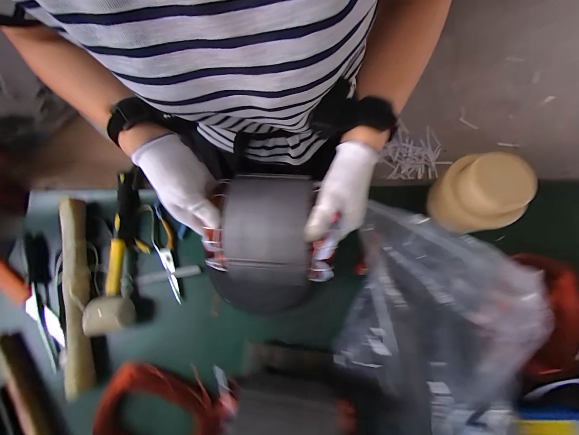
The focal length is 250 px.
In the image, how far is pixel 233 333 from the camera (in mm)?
398

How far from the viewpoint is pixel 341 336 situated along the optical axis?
380 millimetres

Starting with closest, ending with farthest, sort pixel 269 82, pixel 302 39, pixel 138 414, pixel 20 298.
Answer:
pixel 302 39 → pixel 269 82 → pixel 138 414 → pixel 20 298

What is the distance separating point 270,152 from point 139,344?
0.38m

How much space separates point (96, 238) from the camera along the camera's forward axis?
476 millimetres

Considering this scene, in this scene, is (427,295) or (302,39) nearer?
(302,39)

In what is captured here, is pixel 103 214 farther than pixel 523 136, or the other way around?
pixel 523 136

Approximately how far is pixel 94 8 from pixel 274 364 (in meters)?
0.43

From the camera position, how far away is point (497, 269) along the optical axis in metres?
0.32

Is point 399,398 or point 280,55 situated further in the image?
point 399,398

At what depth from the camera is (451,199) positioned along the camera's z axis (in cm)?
37.4

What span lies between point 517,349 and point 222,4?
45.2 centimetres

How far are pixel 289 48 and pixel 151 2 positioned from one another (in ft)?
0.32

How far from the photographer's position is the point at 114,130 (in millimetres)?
281

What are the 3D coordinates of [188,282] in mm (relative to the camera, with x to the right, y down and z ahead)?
(-174, 111, 429)

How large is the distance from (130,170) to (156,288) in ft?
0.82

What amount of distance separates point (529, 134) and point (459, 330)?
71.39 inches

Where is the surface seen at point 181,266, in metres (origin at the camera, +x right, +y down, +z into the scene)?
(-0.192, 0.087, 0.442)

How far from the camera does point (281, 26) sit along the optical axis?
0.18 meters

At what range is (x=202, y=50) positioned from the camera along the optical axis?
18.9 centimetres

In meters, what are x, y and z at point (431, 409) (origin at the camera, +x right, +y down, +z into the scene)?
(0.163, 0.220, 0.286)

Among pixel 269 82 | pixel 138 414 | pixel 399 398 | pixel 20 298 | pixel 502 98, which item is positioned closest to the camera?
pixel 269 82

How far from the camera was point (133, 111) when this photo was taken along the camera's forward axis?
0.916ft
